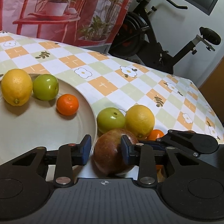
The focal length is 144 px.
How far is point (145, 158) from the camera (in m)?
0.08
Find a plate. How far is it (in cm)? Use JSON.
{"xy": [12, 138], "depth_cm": 17.0}
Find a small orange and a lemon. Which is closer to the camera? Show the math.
Small orange: at (67, 104), depth ~ 22.1 cm
Lemon: at (17, 87), depth ~ 17.9 cm
Depths: 17.9 < 22.1
Closer to the camera: lemon
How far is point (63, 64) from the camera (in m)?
0.34
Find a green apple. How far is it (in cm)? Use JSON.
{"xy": [45, 87], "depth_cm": 21.5}
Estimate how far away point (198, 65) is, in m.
1.22
